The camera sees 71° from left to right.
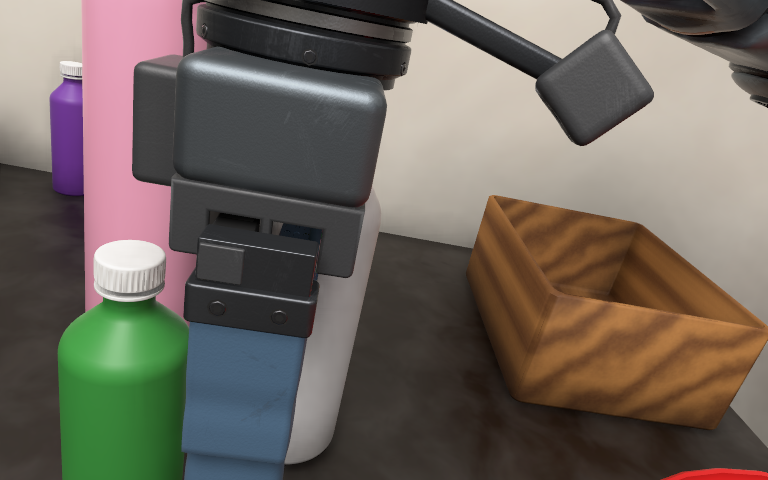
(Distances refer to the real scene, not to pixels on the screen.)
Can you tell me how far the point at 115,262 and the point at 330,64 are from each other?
10.8cm

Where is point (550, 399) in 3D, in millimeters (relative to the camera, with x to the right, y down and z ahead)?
(131, 125, 423)

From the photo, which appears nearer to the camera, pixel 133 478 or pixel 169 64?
pixel 169 64

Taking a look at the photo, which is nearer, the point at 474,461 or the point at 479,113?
the point at 474,461

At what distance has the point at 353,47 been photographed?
0.14 m

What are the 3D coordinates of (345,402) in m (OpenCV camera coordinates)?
(-0.027, 0.116, 0.385)

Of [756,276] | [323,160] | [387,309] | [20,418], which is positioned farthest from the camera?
[756,276]

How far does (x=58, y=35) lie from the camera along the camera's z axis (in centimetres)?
58.1

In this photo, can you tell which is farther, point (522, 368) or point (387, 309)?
point (387, 309)

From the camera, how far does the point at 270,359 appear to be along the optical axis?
139 mm

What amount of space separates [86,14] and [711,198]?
0.70m

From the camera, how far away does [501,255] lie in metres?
0.51

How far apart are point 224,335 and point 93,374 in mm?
86

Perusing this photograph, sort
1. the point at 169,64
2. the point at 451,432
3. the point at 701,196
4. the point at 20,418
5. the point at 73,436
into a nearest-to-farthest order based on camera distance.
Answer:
the point at 169,64
the point at 73,436
the point at 20,418
the point at 451,432
the point at 701,196

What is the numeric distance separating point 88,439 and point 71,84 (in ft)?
1.56

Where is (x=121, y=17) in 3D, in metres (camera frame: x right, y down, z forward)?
(-0.131, -0.111, 0.269)

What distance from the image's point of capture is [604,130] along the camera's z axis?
5.87 inches

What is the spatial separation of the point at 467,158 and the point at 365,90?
1.767 feet

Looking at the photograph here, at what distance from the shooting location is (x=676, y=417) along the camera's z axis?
43.5cm

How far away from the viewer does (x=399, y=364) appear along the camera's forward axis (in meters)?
0.44

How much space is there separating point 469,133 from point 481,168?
46mm

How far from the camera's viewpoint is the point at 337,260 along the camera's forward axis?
5.58 inches

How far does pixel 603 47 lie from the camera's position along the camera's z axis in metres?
0.14
